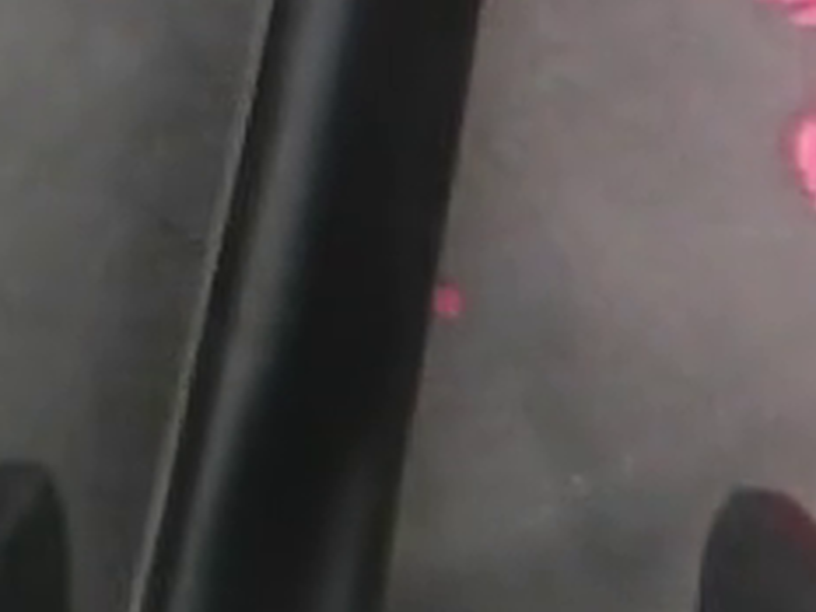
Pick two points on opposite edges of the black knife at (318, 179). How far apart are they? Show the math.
Physical size: about 1.9 cm
Edge pixels: (238, 167), (446, 199)
Size in pixels = sqrt((446 - 238)^2 + (199 - 167)^2) = 210 px
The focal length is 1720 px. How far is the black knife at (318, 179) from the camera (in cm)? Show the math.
Distance from the camera = focal length * physical size / size in pixels = 1720 * 1.9 / 210 = 15.6 cm
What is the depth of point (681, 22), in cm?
16.2
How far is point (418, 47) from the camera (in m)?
0.151
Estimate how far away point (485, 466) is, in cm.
16.3
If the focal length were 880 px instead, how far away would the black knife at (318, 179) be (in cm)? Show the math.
Distance from the camera = focal length * physical size / size in pixels = 880 * 1.9 / 210 = 8.0 cm
